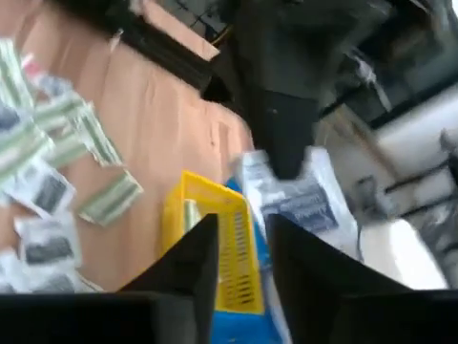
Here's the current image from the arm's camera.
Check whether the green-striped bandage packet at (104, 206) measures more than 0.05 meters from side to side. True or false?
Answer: false
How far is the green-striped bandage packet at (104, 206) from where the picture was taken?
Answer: 0.326 meters
